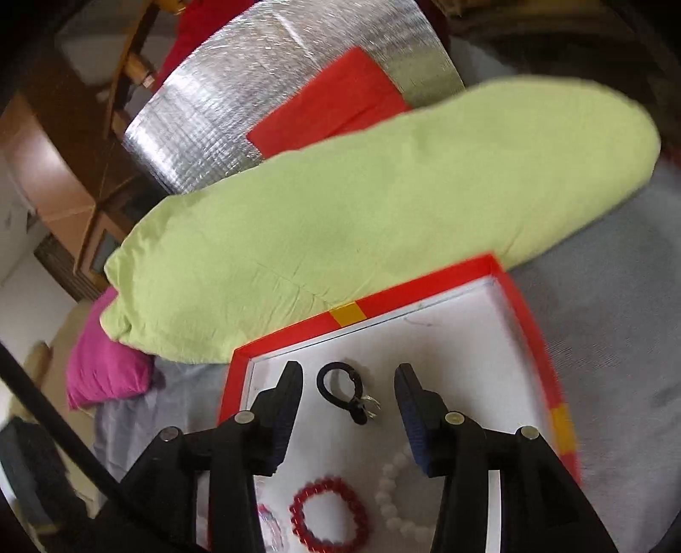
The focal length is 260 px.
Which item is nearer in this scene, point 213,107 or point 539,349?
point 539,349

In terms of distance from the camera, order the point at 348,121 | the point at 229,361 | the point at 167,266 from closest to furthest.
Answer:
the point at 167,266 < the point at 229,361 < the point at 348,121

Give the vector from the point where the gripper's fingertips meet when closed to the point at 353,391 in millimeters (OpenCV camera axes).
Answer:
(5, 32, 59)

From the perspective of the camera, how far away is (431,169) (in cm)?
16.9

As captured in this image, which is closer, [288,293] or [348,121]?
[288,293]

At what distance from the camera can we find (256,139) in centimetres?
61.6

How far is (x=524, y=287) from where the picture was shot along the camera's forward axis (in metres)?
0.165

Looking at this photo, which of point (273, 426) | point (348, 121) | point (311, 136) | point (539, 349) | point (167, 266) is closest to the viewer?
point (273, 426)

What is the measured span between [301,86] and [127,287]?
64.5 centimetres

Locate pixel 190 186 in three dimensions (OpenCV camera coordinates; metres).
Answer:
(-0.531, -0.390, 0.722)

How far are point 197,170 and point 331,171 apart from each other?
746mm

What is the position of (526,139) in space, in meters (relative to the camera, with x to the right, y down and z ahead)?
(0.136, -0.121, 0.133)

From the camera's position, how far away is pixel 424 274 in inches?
7.66

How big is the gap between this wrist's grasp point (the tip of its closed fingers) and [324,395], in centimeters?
7.7

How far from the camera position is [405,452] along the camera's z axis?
0.443ft

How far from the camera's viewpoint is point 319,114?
52.9 centimetres

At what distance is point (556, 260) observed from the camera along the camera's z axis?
0.519ft

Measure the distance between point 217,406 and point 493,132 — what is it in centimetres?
40.6

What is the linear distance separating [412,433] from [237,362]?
224 millimetres

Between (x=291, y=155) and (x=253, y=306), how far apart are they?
18.0 centimetres

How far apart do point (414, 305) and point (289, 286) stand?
110 millimetres

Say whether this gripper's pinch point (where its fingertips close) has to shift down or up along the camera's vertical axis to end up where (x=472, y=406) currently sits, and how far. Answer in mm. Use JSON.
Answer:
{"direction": "down", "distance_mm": 28}

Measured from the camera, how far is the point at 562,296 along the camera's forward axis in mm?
142

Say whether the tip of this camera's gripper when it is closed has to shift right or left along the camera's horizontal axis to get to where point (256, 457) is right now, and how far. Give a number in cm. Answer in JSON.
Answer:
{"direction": "left", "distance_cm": 2.9}

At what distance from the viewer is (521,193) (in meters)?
0.144

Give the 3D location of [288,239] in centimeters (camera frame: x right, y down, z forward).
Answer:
(-4.8, -5.1, 21.4)

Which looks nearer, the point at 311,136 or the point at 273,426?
the point at 273,426
